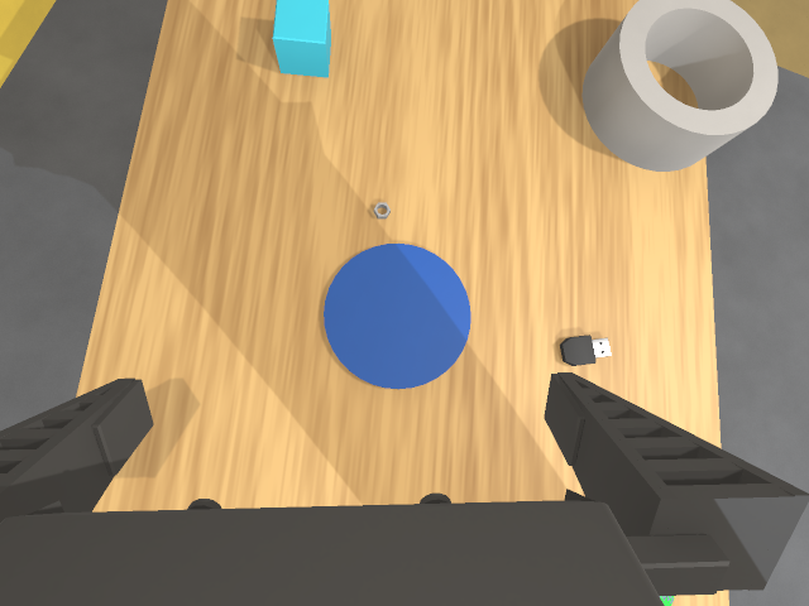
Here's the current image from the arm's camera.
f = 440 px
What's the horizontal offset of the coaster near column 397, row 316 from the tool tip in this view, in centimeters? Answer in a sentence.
The sideways correction needed to align the end effector with the coaster near column 397, row 316 is 1.6 centimeters right.
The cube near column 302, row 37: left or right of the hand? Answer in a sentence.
To line up with the cube near column 302, row 37, the gripper must shift left.
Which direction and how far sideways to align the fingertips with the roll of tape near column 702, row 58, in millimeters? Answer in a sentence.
The off-center distance of the roll of tape near column 702, row 58 from the gripper centerline is 243 millimeters right.
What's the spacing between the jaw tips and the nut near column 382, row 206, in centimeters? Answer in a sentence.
Distance from the claw tips to the nut near column 382, row 206 is estimated at 19.6 centimeters.
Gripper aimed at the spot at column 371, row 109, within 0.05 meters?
no
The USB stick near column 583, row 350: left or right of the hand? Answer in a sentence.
In this image, the USB stick near column 583, row 350 sits on the gripper's right.
